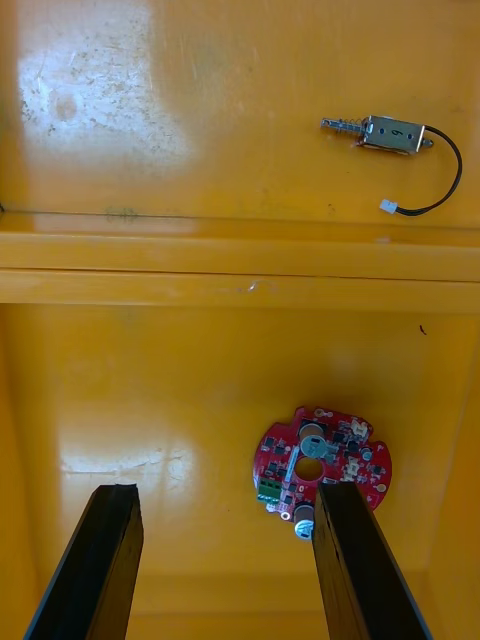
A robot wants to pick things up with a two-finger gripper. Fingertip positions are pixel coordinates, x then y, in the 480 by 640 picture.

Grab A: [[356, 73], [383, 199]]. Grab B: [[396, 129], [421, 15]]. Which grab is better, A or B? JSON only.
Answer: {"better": "A", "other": "finger_hits_object"}

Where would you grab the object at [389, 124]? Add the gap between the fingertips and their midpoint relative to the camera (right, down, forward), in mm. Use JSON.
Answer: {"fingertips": [[358, 168], [375, 97]], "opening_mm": 37, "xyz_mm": [74, -96, 212]}

